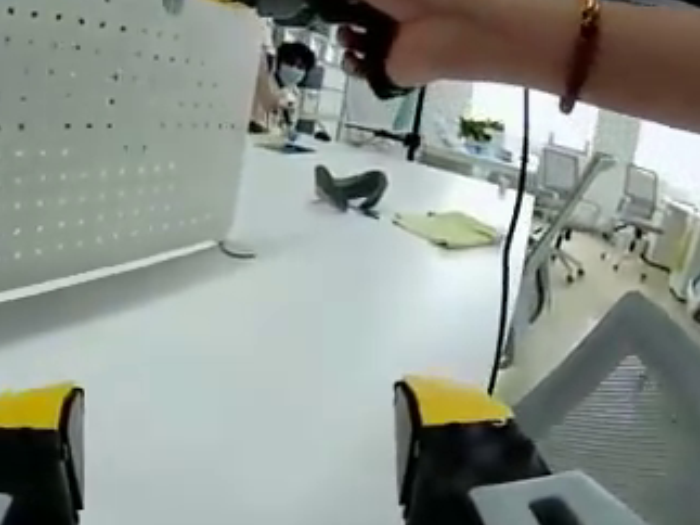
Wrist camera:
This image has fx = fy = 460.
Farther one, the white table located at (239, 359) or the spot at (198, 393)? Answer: the white table located at (239, 359)
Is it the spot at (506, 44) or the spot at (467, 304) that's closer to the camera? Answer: the spot at (506, 44)
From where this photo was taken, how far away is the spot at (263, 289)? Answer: 56.3 cm
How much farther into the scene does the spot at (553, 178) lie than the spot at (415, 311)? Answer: 292.2 cm
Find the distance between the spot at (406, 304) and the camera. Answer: 61.5 cm
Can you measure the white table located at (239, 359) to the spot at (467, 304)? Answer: 36.8 cm
